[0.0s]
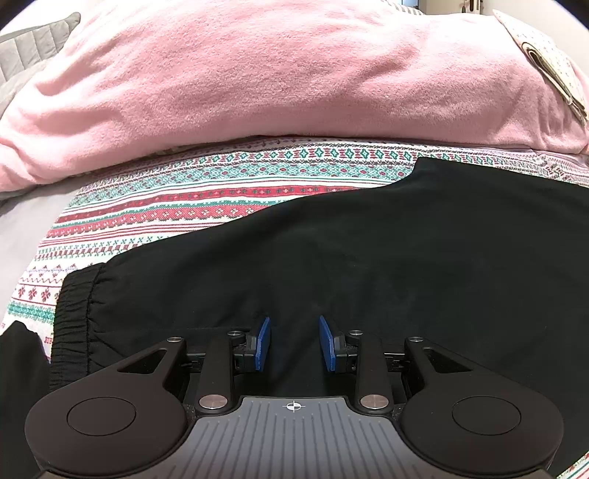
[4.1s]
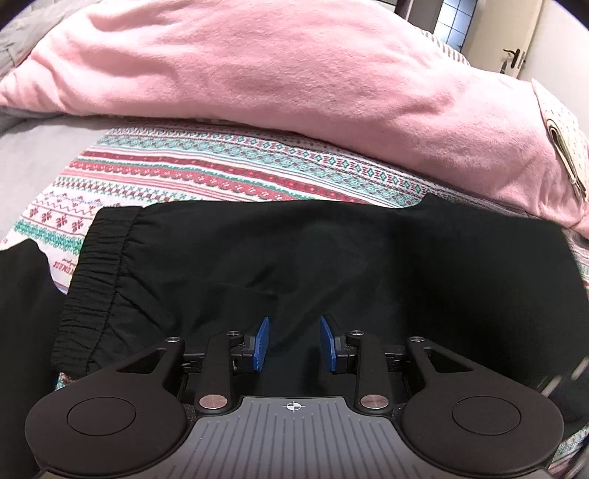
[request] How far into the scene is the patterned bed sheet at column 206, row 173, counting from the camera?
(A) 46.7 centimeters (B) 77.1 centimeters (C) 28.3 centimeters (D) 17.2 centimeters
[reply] (C)
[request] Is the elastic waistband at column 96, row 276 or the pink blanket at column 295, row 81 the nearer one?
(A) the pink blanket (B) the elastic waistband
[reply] (B)
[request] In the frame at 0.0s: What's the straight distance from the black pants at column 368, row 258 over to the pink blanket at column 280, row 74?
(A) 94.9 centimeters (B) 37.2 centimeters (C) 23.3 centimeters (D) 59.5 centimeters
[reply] (C)
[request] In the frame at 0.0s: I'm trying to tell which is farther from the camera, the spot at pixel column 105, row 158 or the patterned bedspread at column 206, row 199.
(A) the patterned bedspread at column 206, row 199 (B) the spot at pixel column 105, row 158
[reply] (B)
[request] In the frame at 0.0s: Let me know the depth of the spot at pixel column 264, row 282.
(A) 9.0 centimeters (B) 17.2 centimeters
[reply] (B)
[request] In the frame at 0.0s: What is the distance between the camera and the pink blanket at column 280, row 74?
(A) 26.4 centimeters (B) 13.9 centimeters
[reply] (A)
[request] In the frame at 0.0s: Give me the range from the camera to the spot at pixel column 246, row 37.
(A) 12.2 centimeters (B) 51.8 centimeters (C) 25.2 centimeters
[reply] (C)
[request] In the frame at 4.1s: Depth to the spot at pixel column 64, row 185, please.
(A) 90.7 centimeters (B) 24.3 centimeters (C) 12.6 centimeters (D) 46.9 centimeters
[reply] (B)
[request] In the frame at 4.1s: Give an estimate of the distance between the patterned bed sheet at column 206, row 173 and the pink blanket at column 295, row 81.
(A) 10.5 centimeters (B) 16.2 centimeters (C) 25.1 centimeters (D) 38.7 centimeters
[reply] (B)
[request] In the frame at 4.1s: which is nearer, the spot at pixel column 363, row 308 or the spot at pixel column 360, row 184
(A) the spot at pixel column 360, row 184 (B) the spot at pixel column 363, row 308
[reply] (B)
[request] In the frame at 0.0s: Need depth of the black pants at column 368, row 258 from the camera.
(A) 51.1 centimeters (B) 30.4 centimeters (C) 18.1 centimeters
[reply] (C)
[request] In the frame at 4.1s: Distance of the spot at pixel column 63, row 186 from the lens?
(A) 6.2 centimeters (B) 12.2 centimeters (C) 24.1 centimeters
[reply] (C)
